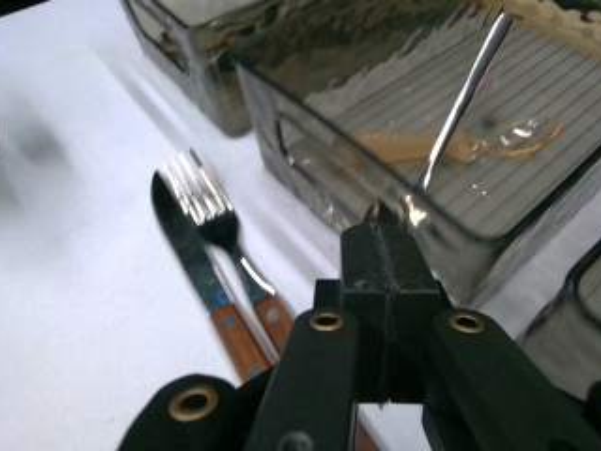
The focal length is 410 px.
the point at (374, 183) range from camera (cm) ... 15
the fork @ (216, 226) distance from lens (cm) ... 23
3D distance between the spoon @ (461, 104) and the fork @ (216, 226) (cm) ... 16
